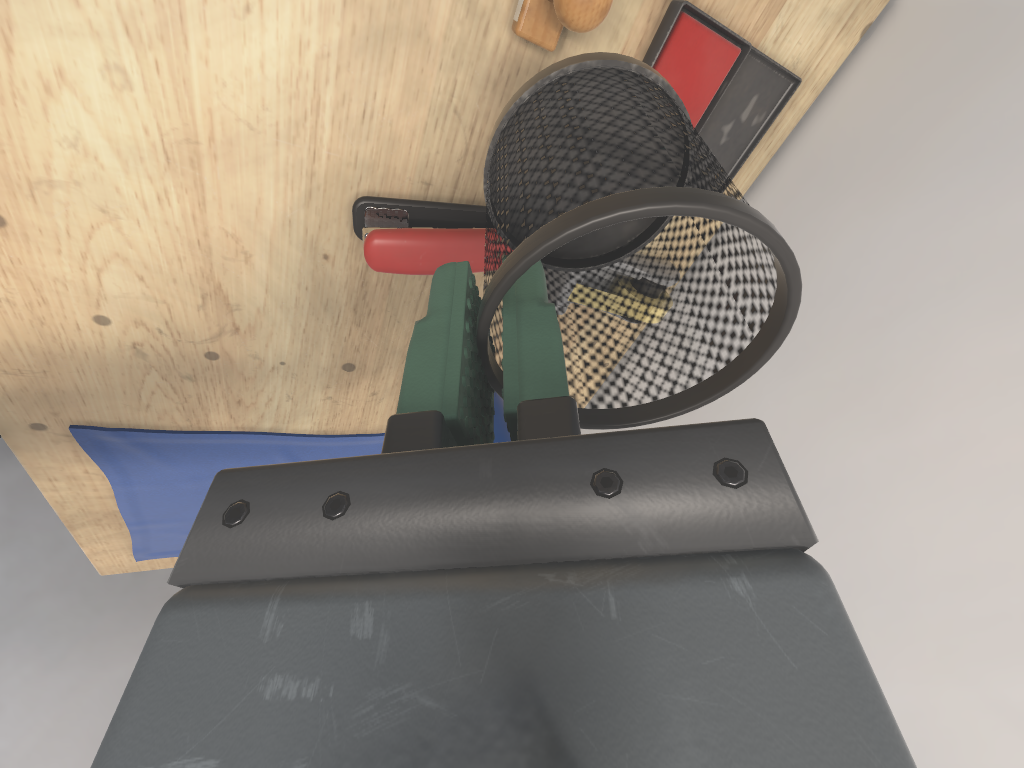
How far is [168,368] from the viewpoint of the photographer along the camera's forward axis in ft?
1.293

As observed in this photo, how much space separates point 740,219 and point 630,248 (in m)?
0.113

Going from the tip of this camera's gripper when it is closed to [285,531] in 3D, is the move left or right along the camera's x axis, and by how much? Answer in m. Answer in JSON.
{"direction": "left", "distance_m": 0.032}

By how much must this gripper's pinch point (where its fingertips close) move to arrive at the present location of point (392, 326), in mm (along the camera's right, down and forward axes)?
(-118, -35, 299)

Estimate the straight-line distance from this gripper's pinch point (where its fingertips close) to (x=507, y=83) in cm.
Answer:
25.3

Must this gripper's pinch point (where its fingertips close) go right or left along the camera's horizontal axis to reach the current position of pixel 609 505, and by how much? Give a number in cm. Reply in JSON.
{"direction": "right", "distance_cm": 1.9}

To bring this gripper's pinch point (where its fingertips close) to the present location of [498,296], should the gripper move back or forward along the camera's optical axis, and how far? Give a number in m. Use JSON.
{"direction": "back", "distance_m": 0.033}

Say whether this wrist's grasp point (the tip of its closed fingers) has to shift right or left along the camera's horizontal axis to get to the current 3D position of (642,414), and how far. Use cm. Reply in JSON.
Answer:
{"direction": "right", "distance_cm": 4.9}

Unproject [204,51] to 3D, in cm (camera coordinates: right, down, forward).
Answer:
(-18.0, -19.5, 24.3)

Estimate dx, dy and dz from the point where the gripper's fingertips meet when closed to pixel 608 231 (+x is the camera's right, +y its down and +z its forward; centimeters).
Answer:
(4.8, -4.6, 6.0)

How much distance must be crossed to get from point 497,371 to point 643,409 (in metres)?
0.054

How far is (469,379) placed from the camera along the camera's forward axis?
98mm

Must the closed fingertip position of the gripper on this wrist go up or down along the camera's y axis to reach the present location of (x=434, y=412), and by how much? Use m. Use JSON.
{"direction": "down", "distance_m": 0.029}

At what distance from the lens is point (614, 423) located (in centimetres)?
14.2

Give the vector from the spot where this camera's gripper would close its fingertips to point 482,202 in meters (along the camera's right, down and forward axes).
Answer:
(-0.021, -0.131, 0.227)

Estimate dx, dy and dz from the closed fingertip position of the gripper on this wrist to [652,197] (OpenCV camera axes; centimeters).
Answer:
(3.2, -1.2, -4.9)

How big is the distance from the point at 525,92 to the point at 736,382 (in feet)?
0.383

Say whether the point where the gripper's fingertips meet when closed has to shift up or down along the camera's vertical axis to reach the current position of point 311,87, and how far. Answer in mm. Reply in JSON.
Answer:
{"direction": "up", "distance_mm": 168}

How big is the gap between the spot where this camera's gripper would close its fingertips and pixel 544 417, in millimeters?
61

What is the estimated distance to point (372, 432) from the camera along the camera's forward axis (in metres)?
0.547
